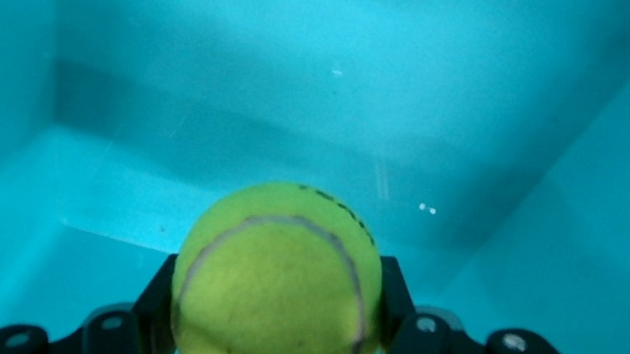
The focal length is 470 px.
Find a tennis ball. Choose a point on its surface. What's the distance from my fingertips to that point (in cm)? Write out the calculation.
Where the fingertips would meet: at (285, 278), depth ≈ 16.4 cm
Tennis ball: at (279, 282), depth ≈ 12.1 cm
Forward = object depth - fingertip depth = 12.1 - 16.4 = -4.3 cm
Right of the fingertips ≈ 0.1 cm
Down from the fingertips ≈ -1.5 cm
Straight-line distance = √(forward² + right² + down²) = √((-4.3)² + 0.1² + (-1.5)²) = 4.6 cm
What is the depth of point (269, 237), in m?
0.12
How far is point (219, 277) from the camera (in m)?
0.12
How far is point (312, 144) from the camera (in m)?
0.22
